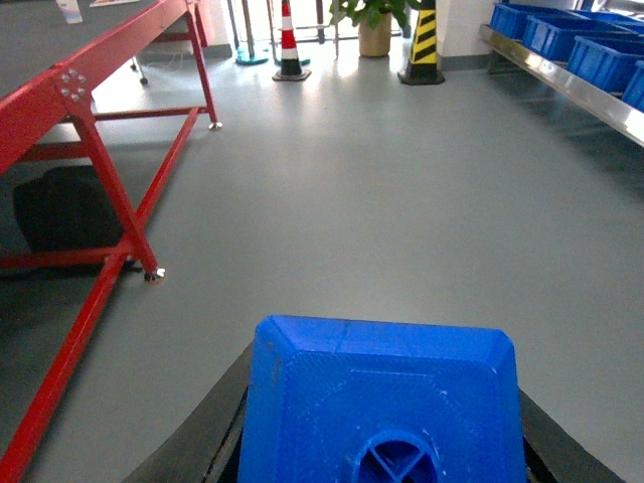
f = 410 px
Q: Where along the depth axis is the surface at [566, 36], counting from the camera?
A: The surface at [566, 36] is at a depth of 219.7 centimetres.
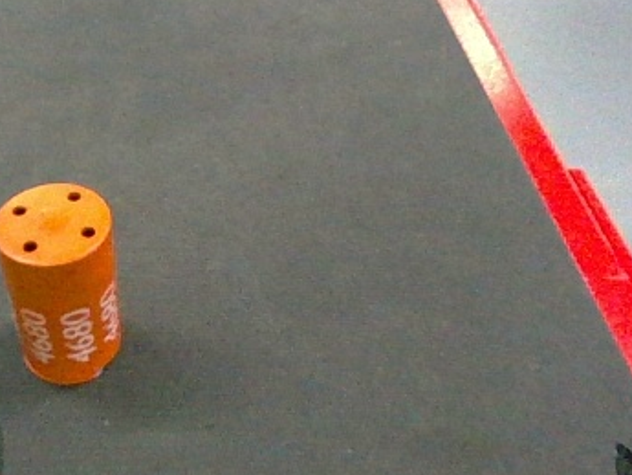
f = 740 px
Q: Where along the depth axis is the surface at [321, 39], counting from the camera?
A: The surface at [321, 39] is at a depth of 56.9 centimetres.
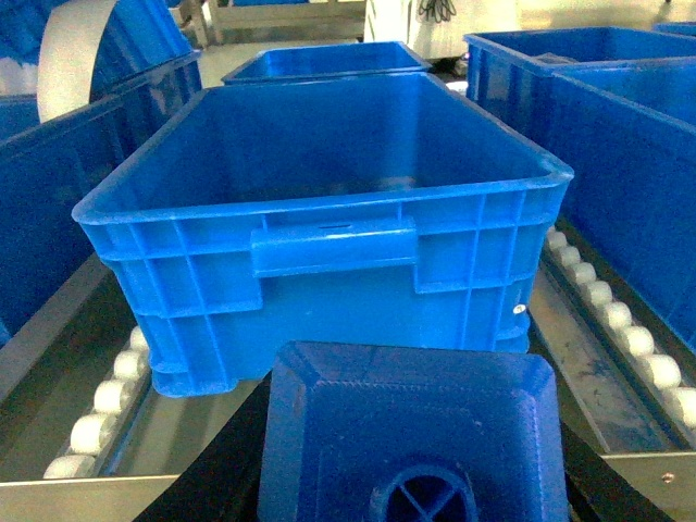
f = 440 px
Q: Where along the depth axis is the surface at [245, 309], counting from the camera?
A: The surface at [245, 309] is at a depth of 30.1 centimetres.
